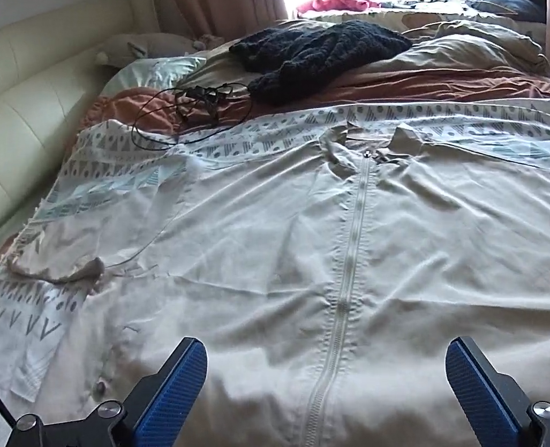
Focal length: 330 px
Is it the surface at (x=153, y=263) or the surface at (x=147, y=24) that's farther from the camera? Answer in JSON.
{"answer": "surface at (x=147, y=24)"}
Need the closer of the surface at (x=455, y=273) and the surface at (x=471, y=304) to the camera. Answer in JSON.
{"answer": "surface at (x=471, y=304)"}
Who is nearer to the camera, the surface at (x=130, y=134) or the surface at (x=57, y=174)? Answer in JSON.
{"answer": "surface at (x=130, y=134)"}
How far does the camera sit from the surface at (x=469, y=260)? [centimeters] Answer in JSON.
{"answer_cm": 32.3}
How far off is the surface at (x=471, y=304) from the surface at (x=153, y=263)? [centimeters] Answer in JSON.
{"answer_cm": 40.6}
